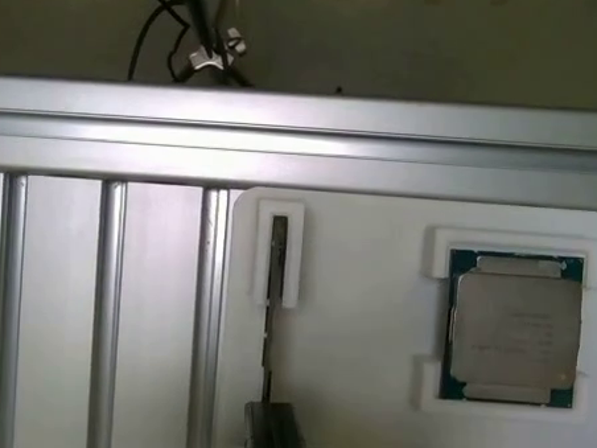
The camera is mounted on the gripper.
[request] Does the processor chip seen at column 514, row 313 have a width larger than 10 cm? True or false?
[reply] false
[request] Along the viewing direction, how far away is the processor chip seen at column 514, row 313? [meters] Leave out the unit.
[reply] 0.176
